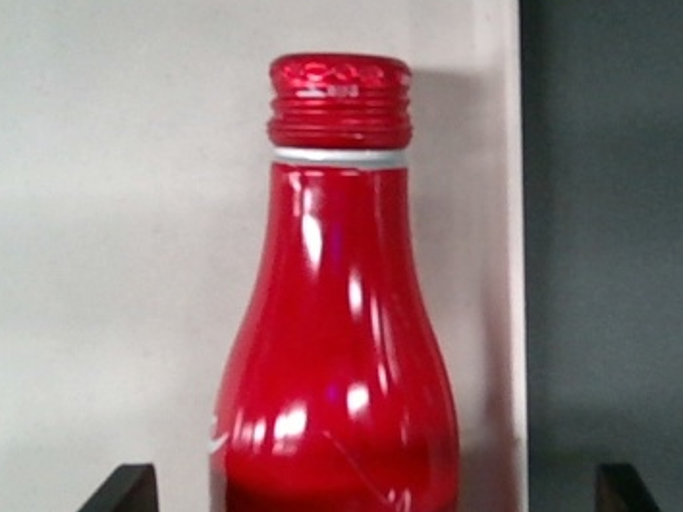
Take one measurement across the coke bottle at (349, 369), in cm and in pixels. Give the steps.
Actual size: about 4.5 cm
Endpoints: (224, 369), (444, 369)
Size in the image = 444 - 224 = 220 px
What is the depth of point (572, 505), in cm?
19.0
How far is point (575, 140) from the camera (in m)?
0.18
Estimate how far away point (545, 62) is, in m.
0.18
